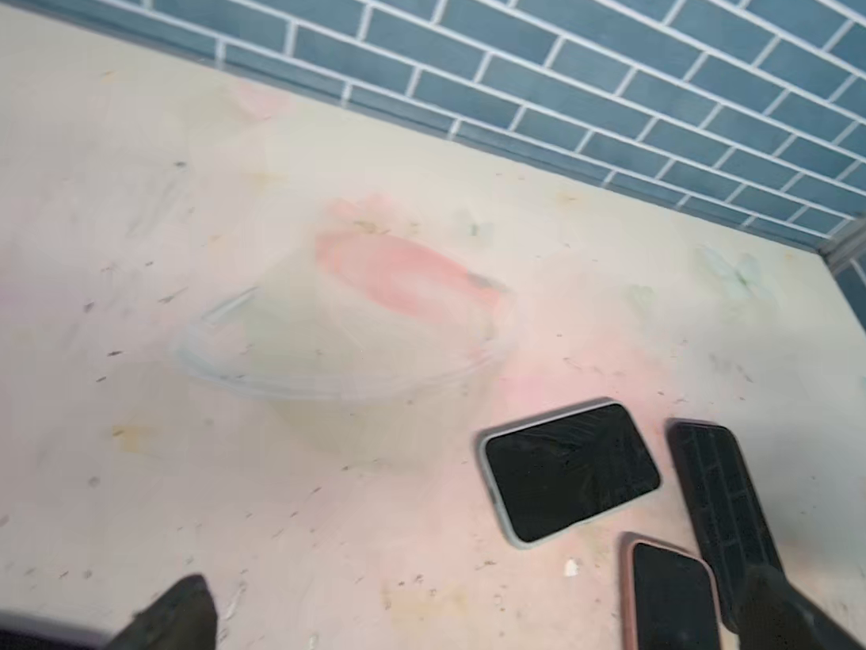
* **the phone at (569, 464) horizontal side vs hand:** Right.
* **the phone at (569, 464) approach depth from the fingertips:** 23.7 cm.
